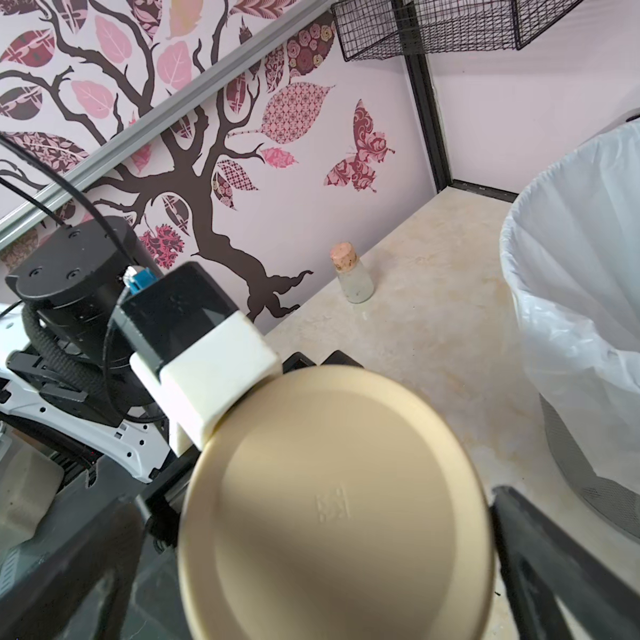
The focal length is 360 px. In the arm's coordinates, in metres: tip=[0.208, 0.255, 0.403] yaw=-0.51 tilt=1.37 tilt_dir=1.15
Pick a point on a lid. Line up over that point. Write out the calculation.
Lid: pixel (337, 499)
Spot straight below the gripper: (318, 512)
Error right in the image ≈ 0.006 m
Error up in the image ≈ 0.002 m
Image right, in the arm's axes = (cos(yaw), sin(yaw)) = (cos(-0.51), sin(-0.51)) = (0.873, -0.488)
Image up, in the arm's axes = (-sin(yaw), cos(yaw)) = (0.488, 0.873)
Move = error right · image right + error up · image up = 0.006 · (0.873, -0.488) + 0.002 · (0.488, 0.873) = (0.006, -0.001) m
New position = tip + move = (0.208, 0.255) + (0.006, -0.001) = (0.214, 0.254) m
Length of the move = √(0.006² + (-0.001)²) = 0.006 m
Lined up before the move (within 0.02 m)? 0.006 < 0.02, so yes
